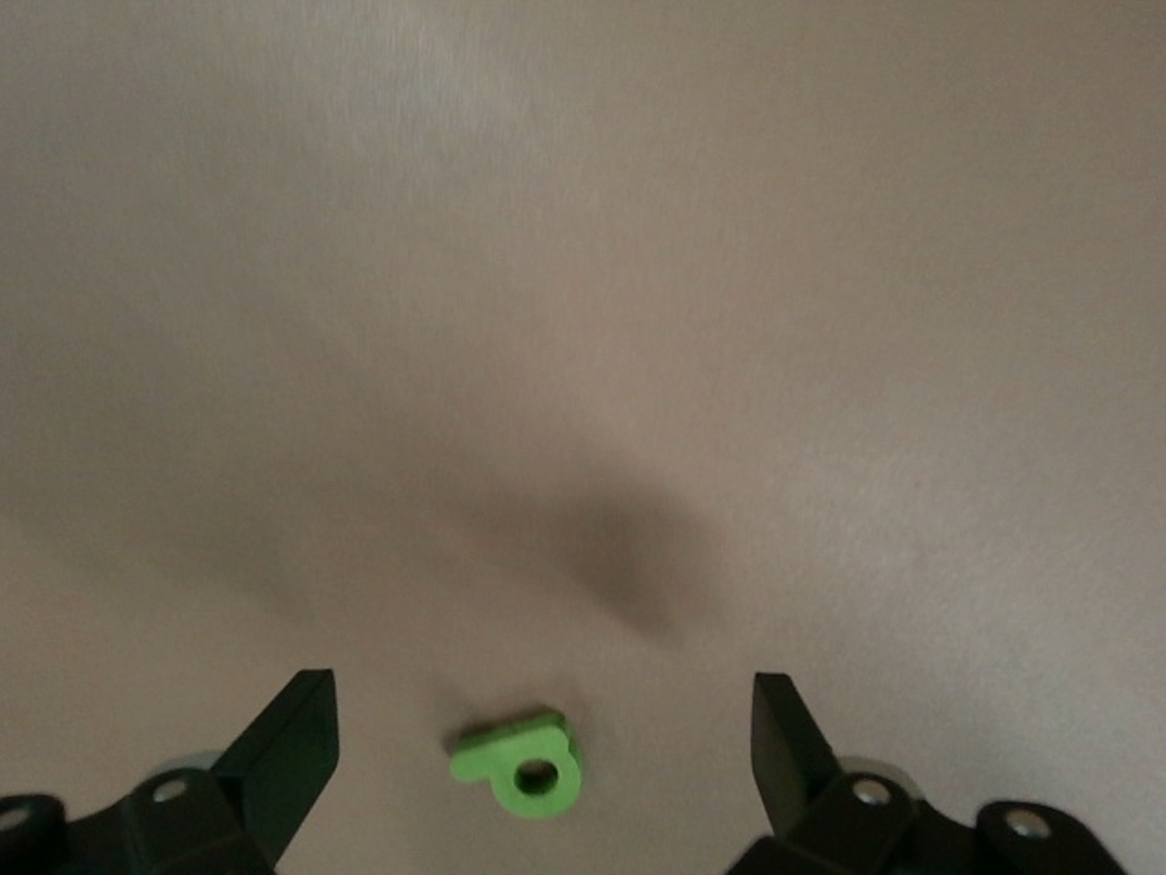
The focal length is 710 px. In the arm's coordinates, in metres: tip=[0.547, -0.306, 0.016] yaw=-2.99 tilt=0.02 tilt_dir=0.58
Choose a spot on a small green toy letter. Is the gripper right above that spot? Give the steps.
Small green toy letter: at (529, 757)
Spot straight below the gripper: (551, 670)
Offset right in the image ≈ -0.005 m
Offset up in the image ≈ -0.020 m
Image right, in the arm's axes = (cos(yaw), sin(yaw)) = (cos(-2.99), sin(-2.99)) = (-0.989, -0.151)
Image up, in the arm's axes = (-sin(yaw), cos(yaw)) = (0.151, -0.989)
Move = offset right × image right + offset up × image up = -0.005 × (-0.989, -0.151) + (-0.020) × (0.151, -0.989) = (0.002, 0.021) m
New position = tip + move = (0.547, -0.306) + (0.002, 0.021) = (0.549, -0.285) m
Length of the move = √(0.002² + 0.021²) = 0.021 m
Lined up (within 0.02 m)? 0.021 ≥ 0.02, so no
